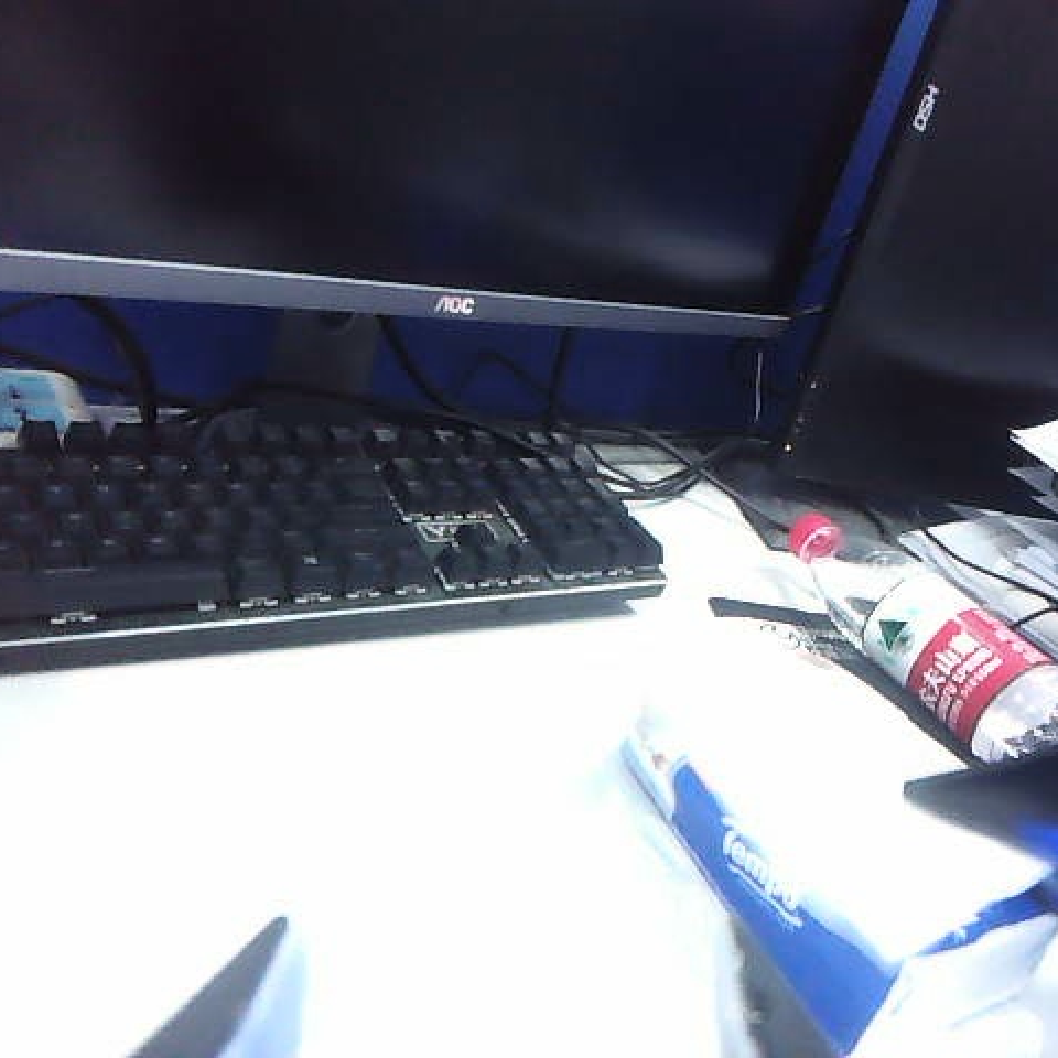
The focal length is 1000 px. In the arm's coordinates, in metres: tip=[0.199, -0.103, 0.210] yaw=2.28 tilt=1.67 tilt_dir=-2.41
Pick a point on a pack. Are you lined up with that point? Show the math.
Pack: at (805, 860)
Going straight down, the gripper lands: below the image
Offset right in the image ≈ 0.116 m
Offset up in the image ≈ 0.202 m
Image right, in the arm's axes = (cos(yaw), sin(yaw)) = (cos(2.28), sin(2.28)) = (-0.651, 0.759)
Image up, in the arm's axes = (-sin(yaw), cos(yaw)) = (-0.759, -0.651)
Move = offset right * image right + offset up * image up = 0.116 * (-0.651, 0.759) + 0.202 * (-0.759, -0.651) = (-0.229, -0.043) m
Target = tip + move = (0.199, -0.103) + (-0.229, -0.043) = (-0.030, -0.146) m
Length of the move = sqrt((-0.229)^2 + (-0.043)^2) = 0.233 m
Lined up (within 0.02 m)? 0.233 >= 0.02, so no
